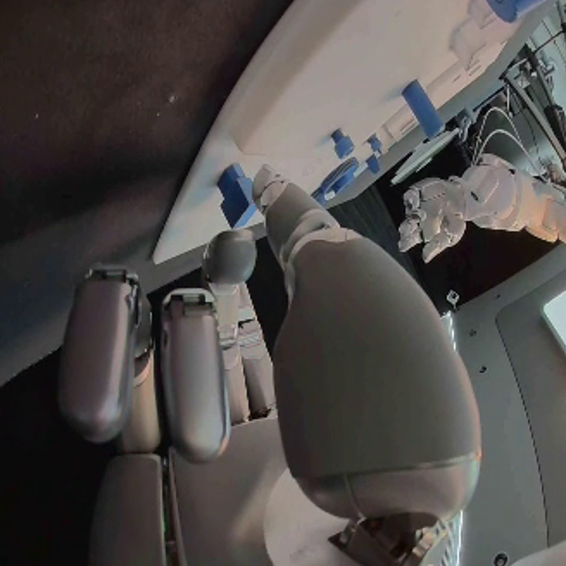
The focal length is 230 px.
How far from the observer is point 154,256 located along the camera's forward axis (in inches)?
6.40

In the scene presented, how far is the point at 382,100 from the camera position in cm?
13.6

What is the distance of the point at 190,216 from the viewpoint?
0.149 meters

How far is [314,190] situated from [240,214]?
210 mm

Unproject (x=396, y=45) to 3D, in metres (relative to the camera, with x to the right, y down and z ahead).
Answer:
(0.054, -0.092, 0.082)

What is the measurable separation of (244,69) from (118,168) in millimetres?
62

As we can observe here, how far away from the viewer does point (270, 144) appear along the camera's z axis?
0.104 metres

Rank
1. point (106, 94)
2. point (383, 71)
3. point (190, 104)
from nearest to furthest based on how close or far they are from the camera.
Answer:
1. point (106, 94)
2. point (190, 104)
3. point (383, 71)

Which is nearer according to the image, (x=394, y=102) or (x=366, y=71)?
(x=366, y=71)

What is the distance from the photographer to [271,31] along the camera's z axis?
0.224ft

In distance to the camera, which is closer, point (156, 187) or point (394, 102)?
point (156, 187)

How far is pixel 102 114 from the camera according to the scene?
0.180ft

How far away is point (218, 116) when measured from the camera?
93 millimetres

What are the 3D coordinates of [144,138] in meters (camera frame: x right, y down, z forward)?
(-0.056, -0.046, 0.077)

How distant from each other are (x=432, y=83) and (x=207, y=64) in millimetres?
256

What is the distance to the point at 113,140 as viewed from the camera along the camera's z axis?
66 millimetres

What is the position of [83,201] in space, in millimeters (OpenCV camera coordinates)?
(-85, -28, 76)

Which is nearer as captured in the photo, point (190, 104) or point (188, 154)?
point (190, 104)

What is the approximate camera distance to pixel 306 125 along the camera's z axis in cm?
10.9

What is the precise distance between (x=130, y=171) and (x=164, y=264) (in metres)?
0.124

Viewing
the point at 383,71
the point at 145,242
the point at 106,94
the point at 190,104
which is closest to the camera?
the point at 106,94

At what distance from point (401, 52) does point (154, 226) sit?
16.6cm
